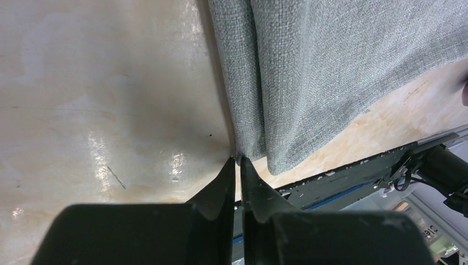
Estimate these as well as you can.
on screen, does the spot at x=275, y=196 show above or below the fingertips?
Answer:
Below.
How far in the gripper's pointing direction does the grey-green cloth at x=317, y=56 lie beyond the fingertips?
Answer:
~1.0 in.
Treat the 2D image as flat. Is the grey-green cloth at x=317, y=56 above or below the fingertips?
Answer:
Above.
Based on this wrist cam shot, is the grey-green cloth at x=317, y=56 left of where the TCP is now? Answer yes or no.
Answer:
No.
